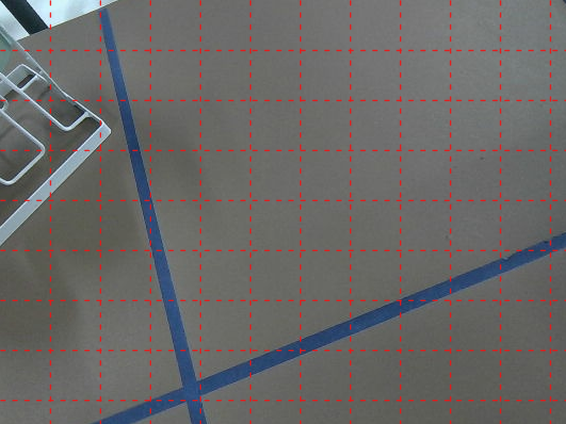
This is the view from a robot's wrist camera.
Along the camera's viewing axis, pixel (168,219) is 40.3 cm out.
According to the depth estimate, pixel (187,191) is 41.1 cm from the camera.
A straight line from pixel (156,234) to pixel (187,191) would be 4.3 cm long.
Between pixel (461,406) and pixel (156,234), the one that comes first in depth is pixel (461,406).
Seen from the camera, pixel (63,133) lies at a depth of 45.4 cm.
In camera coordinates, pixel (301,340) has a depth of 34.6 cm.
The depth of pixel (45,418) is 35.8 cm.
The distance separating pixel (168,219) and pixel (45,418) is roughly 16.3 cm.
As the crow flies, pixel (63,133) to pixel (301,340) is 28.5 cm.
